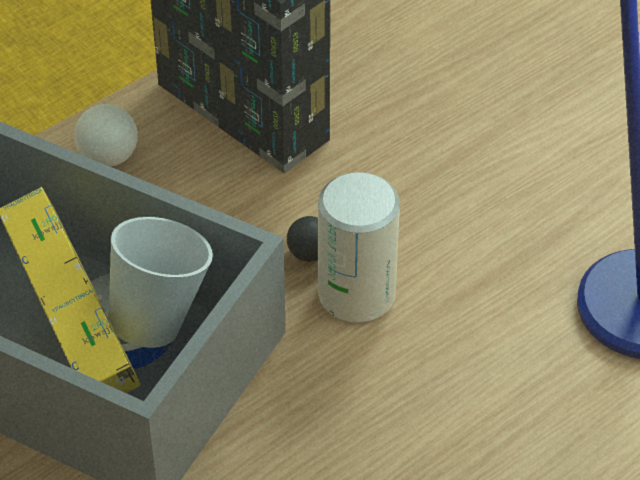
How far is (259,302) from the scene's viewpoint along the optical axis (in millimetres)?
1442

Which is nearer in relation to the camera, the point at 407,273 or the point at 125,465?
the point at 125,465

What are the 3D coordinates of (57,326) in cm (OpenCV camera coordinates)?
(-20.6, 6.8, 142.2)

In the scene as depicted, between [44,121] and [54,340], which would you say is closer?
[54,340]

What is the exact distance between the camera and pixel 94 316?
1.42 m

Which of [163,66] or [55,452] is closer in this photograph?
[55,452]

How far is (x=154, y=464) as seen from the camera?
1.36 m

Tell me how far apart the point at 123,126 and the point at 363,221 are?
28.6cm

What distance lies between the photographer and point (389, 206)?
145.7 cm

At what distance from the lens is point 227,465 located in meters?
1.44

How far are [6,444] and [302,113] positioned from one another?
0.40m

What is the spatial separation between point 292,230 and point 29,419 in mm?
289

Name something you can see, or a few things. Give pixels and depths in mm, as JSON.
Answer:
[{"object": "box", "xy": [66, 292], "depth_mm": 1436}, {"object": "cup", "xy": [149, 294], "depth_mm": 1409}]

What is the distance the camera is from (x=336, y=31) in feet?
5.83

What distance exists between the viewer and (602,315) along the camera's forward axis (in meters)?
1.52

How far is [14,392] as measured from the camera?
1.40 metres

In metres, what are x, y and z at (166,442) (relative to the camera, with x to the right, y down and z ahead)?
(-0.116, 0.153, 1.371)

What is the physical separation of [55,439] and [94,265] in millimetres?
205
